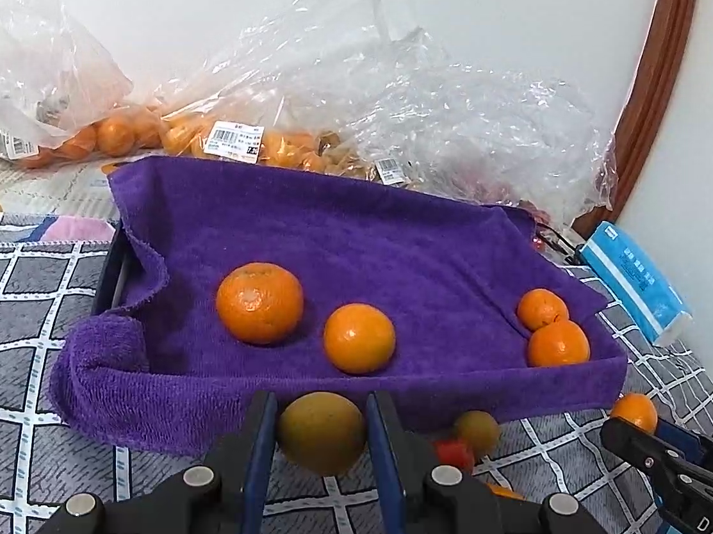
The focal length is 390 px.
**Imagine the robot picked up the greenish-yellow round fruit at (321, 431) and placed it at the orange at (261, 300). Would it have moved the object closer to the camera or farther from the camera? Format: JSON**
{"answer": "farther"}

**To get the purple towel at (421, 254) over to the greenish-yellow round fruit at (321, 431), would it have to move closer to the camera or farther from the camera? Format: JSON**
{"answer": "closer"}

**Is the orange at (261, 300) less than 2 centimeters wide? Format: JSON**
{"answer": false}

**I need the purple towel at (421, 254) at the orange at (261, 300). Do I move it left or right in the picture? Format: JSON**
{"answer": "left"}

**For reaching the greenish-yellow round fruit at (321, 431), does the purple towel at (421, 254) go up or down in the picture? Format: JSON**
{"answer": "down"}

